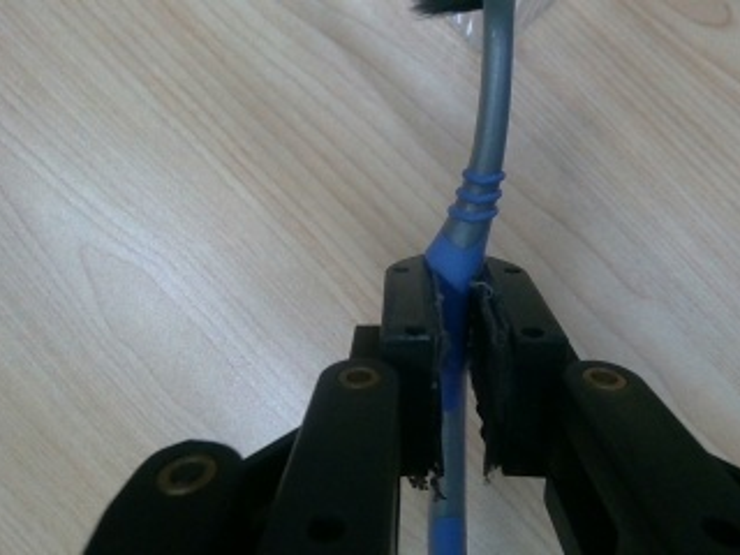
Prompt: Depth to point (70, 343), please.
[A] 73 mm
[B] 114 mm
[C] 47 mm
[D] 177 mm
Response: D

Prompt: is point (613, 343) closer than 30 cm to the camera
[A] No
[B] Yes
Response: B

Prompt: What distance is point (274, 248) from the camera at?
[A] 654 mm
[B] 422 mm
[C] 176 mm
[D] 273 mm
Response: C

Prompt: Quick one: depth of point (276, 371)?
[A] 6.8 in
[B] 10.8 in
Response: A

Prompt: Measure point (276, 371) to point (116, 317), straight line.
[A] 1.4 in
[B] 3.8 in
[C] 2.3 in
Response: C

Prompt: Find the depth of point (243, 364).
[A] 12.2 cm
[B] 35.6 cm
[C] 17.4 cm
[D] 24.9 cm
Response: C

